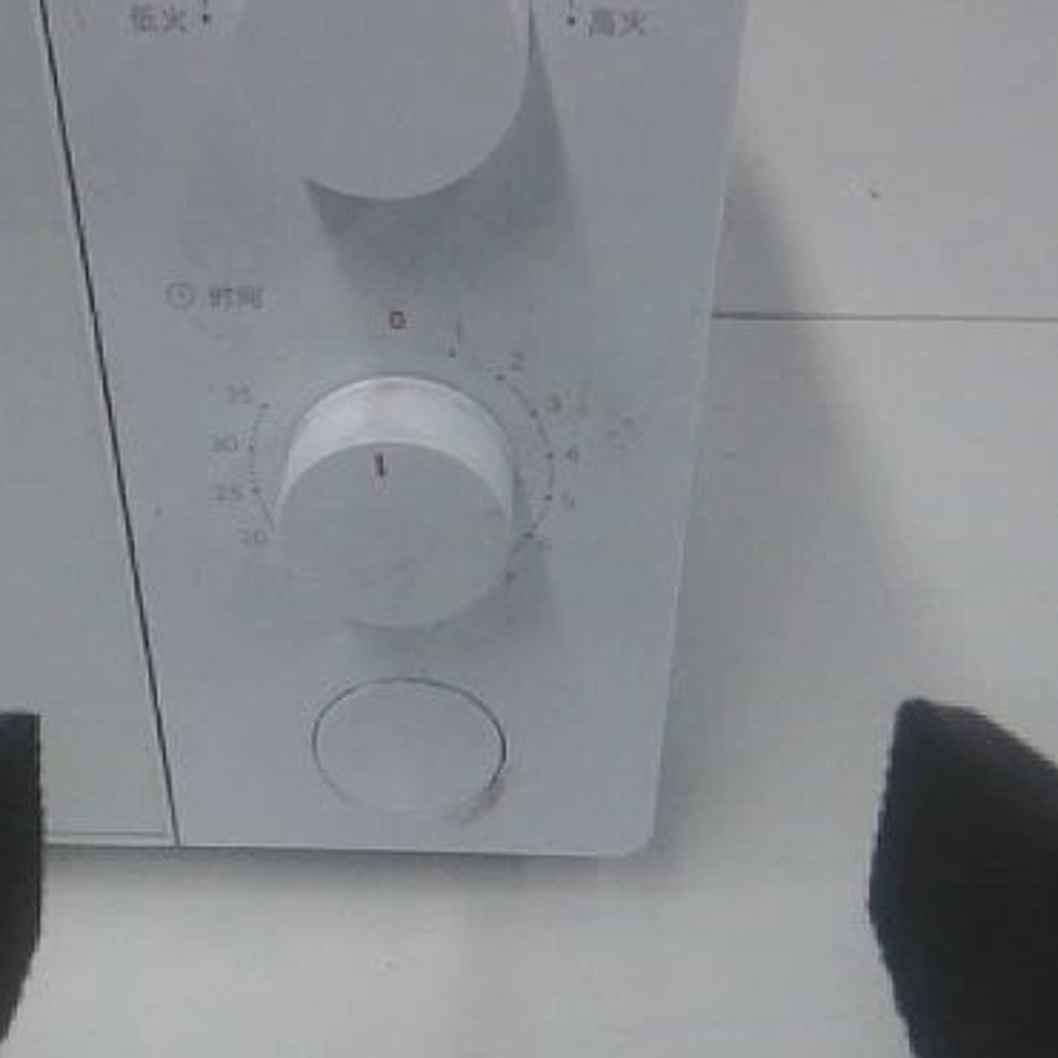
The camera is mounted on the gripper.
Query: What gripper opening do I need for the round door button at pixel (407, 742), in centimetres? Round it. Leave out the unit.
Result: 4
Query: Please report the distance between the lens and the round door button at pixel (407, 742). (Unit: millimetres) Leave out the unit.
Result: 262
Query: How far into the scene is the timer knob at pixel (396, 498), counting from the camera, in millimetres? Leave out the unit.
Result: 216
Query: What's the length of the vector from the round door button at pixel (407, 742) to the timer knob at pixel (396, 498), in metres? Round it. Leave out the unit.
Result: 0.07
